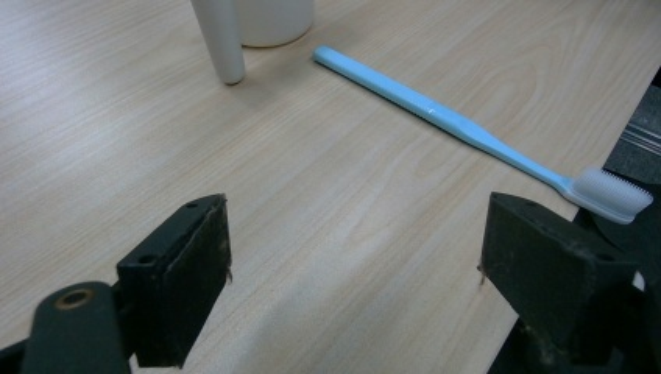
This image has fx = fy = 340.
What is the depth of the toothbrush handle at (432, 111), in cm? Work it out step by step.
Real size ≈ 15.4 cm
Edges: (315, 50), (562, 180)
Size in pixels = sqrt((562 - 315)^2 + (180 - 50)^2) = 279 px
Depth = focal length * real size / size in pixels = 340 * 15.4 / 279 = 18.8 cm
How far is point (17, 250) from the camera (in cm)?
14.0
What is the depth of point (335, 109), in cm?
19.1
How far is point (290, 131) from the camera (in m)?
0.180
